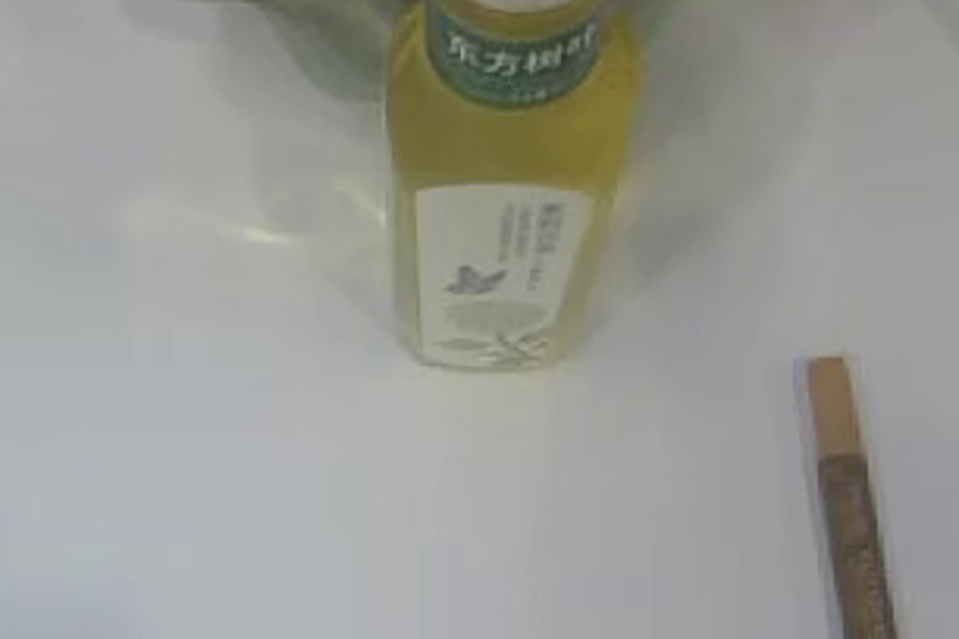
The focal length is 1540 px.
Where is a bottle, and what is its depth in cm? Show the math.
Location: (512, 83)
Edge pixels: (390, 81), (637, 81)
Size in pixels = 637 - 390 = 247 px
Actual size: about 5.9 cm
Distance from the camera = focal length * actual size / size in pixels = 1540 * 5.9 / 247 = 36.8 cm
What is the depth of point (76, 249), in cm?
51.9
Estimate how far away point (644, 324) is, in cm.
49.1
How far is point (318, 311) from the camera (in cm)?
50.3
